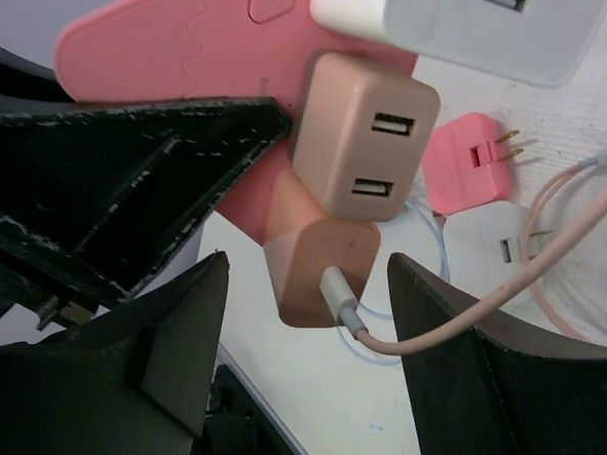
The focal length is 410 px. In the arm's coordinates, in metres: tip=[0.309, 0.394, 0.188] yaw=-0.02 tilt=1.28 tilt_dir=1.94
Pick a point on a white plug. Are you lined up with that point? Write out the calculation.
White plug: pixel (519, 21)
Spot straight below the gripper: (307, 263)
Gap right in the image ≈ 0.088 m
Gap up in the image ≈ 0.043 m
Image right, in the arm's axes = (cos(yaw), sin(yaw)) = (cos(-0.02), sin(-0.02)) = (1.000, -0.020)
Image up, in the arm's axes = (-sin(yaw), cos(yaw)) = (0.020, 1.000)
Move = gap right × image right + gap up × image up = 0.088 × (1.000, -0.020) + 0.043 × (0.020, 1.000) = (0.089, 0.041) m
Target = tip + move = (0.309, 0.394) + (0.089, 0.041) = (0.398, 0.435) m
Length of the move = √(0.089² + 0.041²) = 0.098 m
Lined up (within 0.02 m)? 0.098 ≥ 0.02, so no
